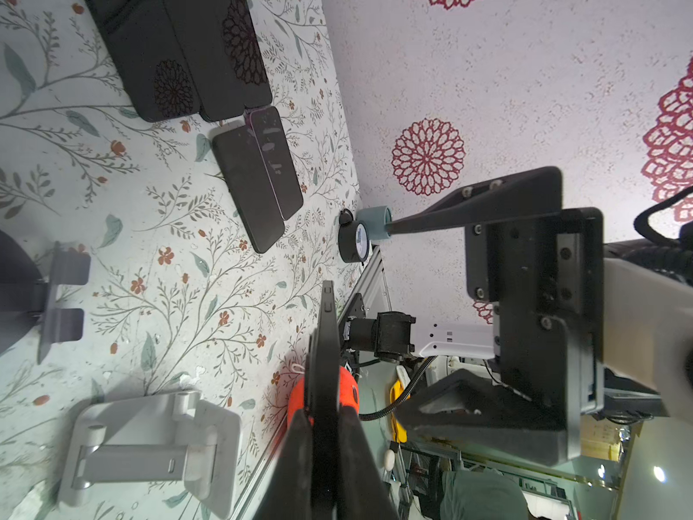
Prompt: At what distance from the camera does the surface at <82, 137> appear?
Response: ~21.1 cm

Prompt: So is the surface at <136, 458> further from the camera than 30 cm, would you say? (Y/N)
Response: N

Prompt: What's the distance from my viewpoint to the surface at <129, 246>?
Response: ~23.9 cm

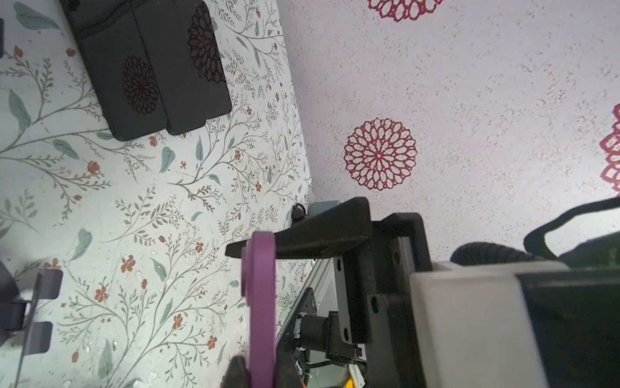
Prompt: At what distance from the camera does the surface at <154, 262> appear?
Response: ~29.9 cm

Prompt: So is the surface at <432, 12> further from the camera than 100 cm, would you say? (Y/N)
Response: N

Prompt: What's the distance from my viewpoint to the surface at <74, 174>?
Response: ~22.9 cm

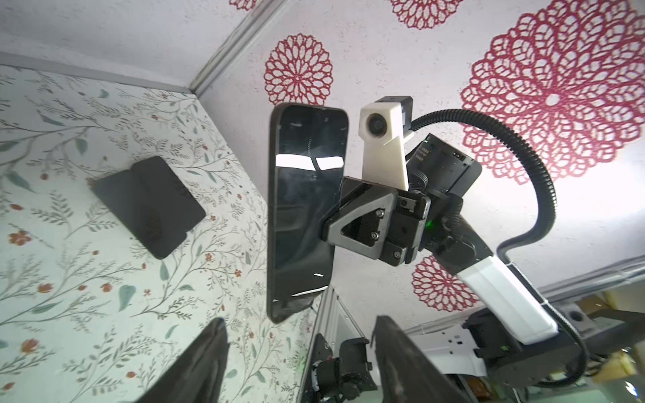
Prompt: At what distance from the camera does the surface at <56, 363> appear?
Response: ~23.3 cm

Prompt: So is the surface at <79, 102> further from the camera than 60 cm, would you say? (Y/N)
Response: N

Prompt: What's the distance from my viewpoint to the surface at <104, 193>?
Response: ~34.3 cm

